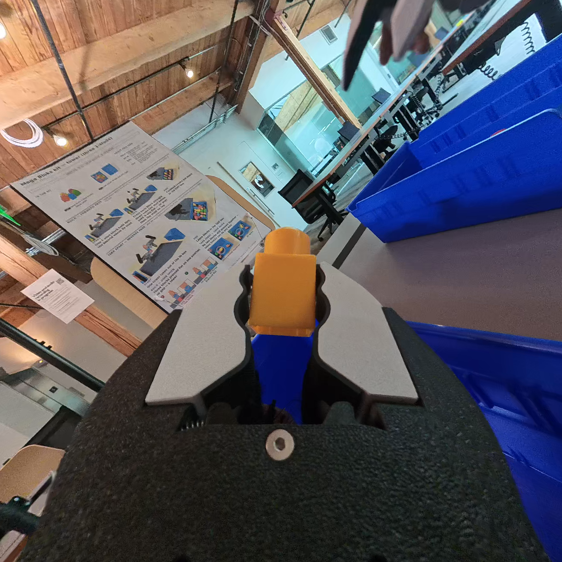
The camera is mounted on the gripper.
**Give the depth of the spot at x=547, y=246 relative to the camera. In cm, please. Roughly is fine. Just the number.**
21

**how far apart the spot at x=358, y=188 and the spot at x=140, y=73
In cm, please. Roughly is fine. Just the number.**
382

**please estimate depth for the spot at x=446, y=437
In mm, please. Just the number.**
54

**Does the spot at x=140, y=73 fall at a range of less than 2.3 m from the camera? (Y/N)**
N

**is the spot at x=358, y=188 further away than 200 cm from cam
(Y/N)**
Y

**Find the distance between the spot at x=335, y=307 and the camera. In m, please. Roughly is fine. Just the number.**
0.09

